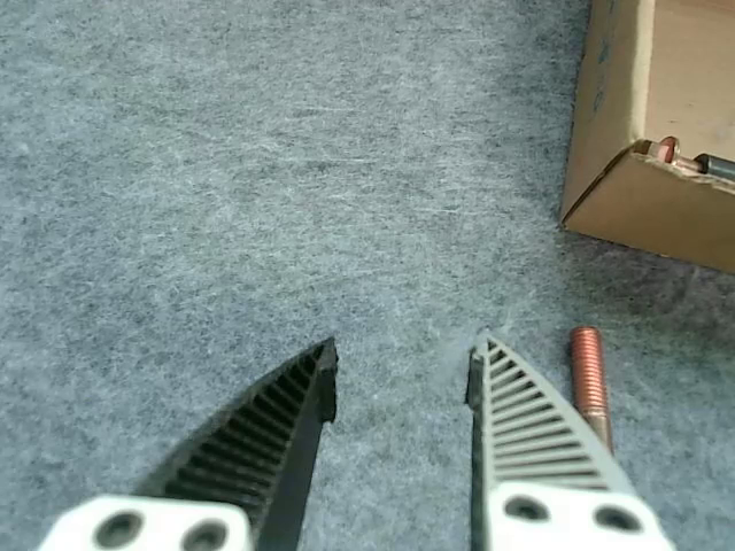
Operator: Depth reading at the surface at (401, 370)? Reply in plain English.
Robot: The distance between the lens and the surface at (401, 370) is 17.0 centimetres.
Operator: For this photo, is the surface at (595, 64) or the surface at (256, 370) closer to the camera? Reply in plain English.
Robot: When the surface at (595, 64) and the surface at (256, 370) are compared by distance to the camera, the closer is the surface at (256, 370).
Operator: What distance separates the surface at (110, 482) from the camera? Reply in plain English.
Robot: The surface at (110, 482) sits 15.2 centimetres from the camera.
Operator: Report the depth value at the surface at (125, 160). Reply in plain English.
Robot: The camera is separated from the surface at (125, 160) by 19.8 centimetres.
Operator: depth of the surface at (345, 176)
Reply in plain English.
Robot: The z-distance from the camera to the surface at (345, 176) is 19.9 centimetres.
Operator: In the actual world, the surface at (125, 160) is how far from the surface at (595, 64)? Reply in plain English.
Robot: The distance from the surface at (125, 160) to the surface at (595, 64) is 18.4 centimetres.
